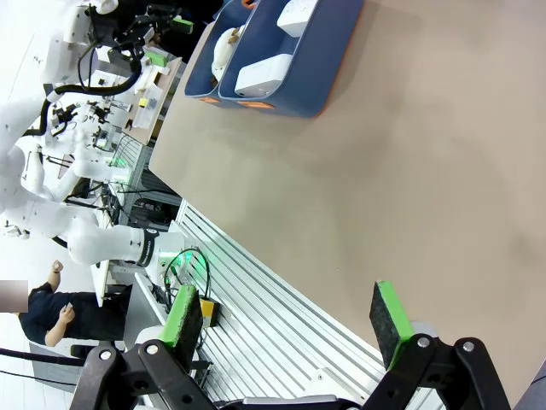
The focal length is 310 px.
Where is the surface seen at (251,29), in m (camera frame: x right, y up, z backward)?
(-0.043, 0.346, -0.523)

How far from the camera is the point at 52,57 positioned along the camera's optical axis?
1.324 feet

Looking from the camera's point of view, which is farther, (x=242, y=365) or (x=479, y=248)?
(x=242, y=365)

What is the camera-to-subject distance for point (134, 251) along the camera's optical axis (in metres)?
0.937

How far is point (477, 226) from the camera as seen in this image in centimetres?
26.2

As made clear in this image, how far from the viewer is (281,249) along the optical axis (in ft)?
1.520

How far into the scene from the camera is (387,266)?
0.330m

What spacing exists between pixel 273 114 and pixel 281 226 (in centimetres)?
21.5

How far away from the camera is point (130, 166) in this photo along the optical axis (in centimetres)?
197.2

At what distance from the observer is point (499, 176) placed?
25.1 centimetres

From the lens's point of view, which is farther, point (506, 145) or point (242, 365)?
point (242, 365)

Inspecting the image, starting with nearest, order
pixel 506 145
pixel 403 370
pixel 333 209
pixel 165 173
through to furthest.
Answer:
pixel 403 370 < pixel 506 145 < pixel 333 209 < pixel 165 173

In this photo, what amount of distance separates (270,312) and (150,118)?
5.284ft

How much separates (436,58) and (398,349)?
0.371 metres

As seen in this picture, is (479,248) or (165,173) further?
(165,173)

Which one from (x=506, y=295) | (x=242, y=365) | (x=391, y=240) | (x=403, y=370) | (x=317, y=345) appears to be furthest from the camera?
(x=242, y=365)

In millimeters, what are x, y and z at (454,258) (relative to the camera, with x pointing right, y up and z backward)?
(182, -48, -274)

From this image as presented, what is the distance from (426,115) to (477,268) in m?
0.184

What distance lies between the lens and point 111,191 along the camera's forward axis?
6.887ft

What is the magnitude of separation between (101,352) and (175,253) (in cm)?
94.7

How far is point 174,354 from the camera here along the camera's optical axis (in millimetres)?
94

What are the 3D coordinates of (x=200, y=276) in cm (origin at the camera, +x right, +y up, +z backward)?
(-22.5, -20.0, -91.9)

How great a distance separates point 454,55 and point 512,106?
0.340 feet
